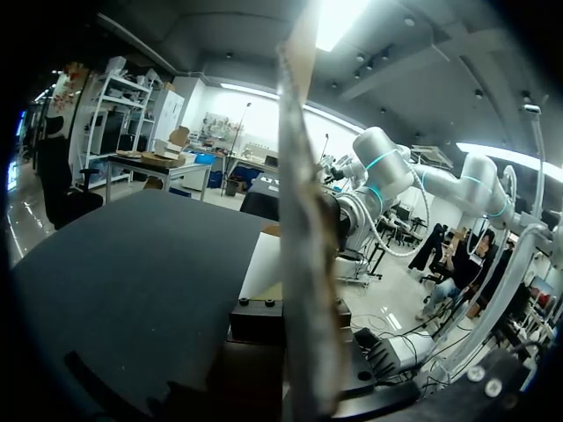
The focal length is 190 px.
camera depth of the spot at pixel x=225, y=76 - 318.5 centimeters.
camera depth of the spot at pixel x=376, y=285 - 195.4 centimeters.
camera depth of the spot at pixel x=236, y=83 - 334.1 centimeters.
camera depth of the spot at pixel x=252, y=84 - 341.2 centimeters.
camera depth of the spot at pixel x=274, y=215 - 112.4 centimeters.
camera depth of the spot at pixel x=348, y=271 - 170.6 centimeters.
